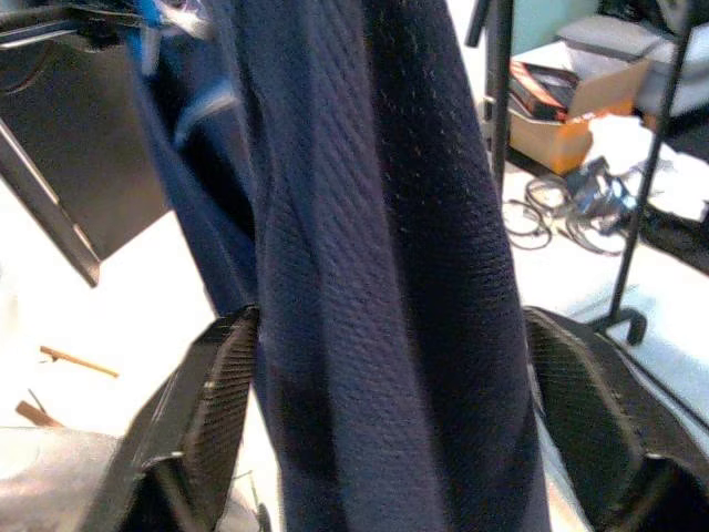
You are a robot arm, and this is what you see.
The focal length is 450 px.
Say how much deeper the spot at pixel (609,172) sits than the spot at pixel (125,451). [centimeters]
103.2
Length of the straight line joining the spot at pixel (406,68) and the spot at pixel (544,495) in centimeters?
10.2
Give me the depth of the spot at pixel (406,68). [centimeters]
6.9
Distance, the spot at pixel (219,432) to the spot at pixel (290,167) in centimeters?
4.9
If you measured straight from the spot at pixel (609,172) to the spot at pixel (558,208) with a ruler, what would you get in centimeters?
15.3
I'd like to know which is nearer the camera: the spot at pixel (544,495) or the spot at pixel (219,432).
spot at pixel (219,432)
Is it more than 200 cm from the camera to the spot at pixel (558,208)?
no
